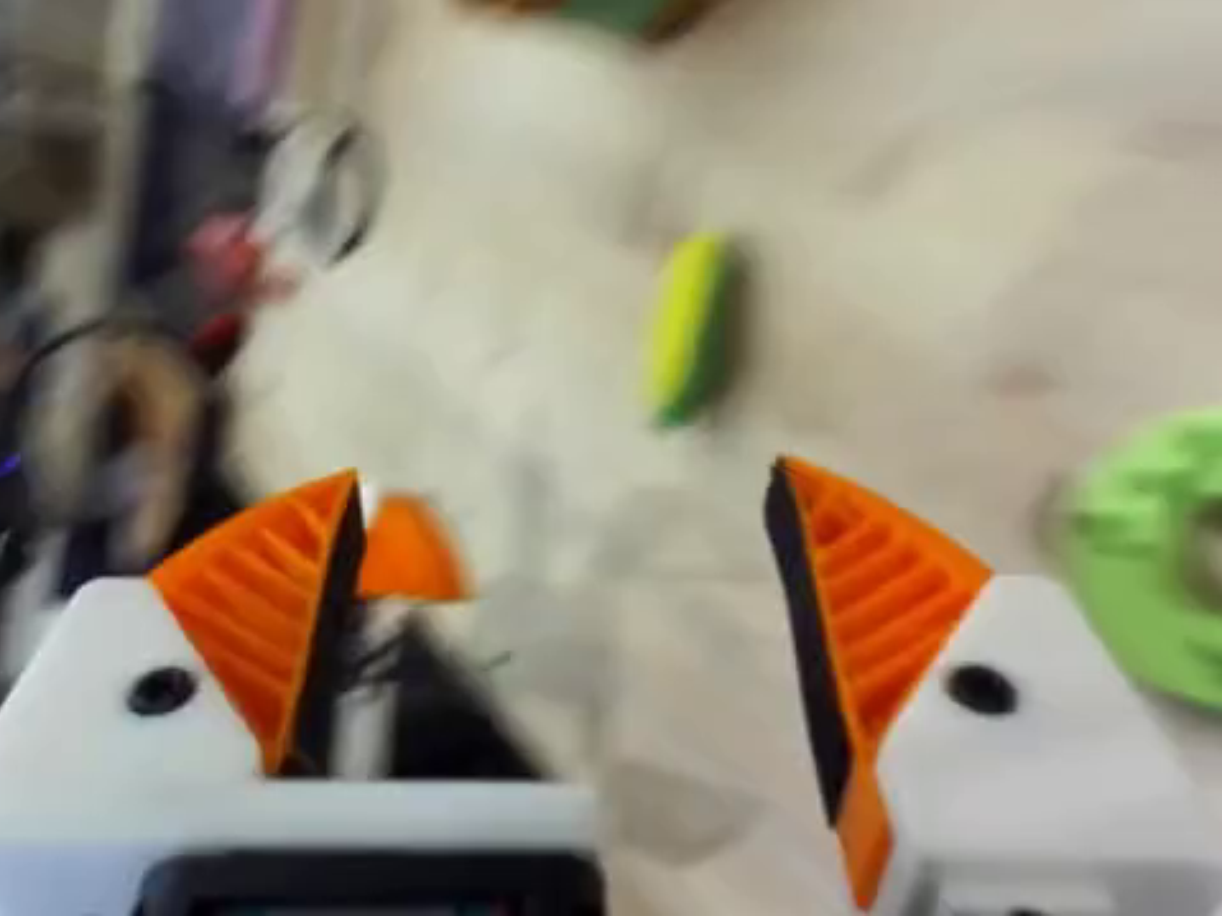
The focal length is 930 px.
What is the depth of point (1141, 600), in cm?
28.4
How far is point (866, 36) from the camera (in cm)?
39.2
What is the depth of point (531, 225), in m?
0.583
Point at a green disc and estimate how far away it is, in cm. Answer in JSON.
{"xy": [1202, 534], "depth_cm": 28.8}
